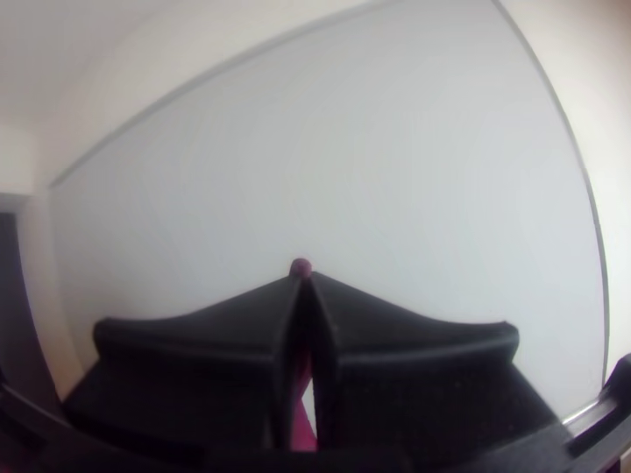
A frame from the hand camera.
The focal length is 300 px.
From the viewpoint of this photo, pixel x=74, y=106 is 84.8 cm away.
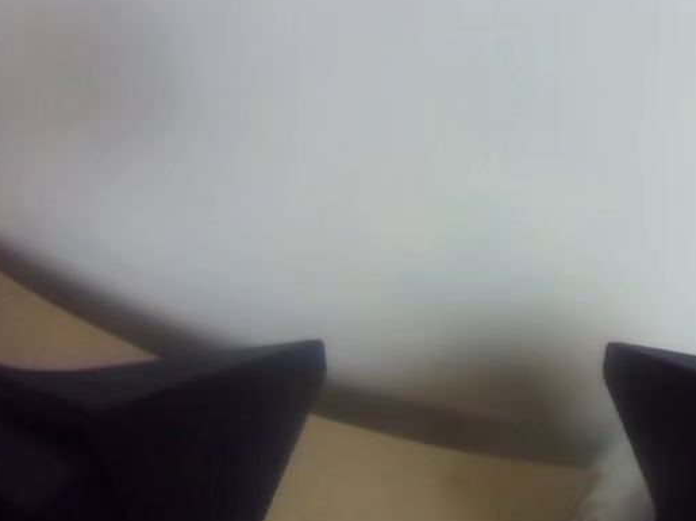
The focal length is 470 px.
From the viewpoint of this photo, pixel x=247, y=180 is 50.2 cm away.
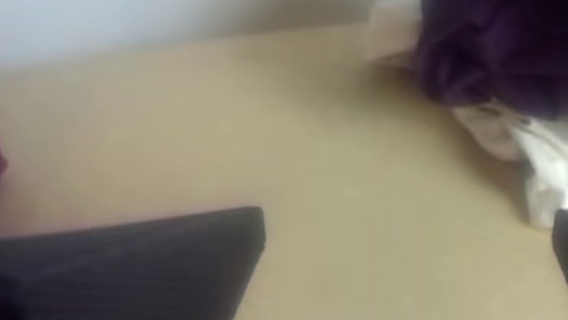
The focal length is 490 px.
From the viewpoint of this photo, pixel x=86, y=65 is 52.4 cm away.
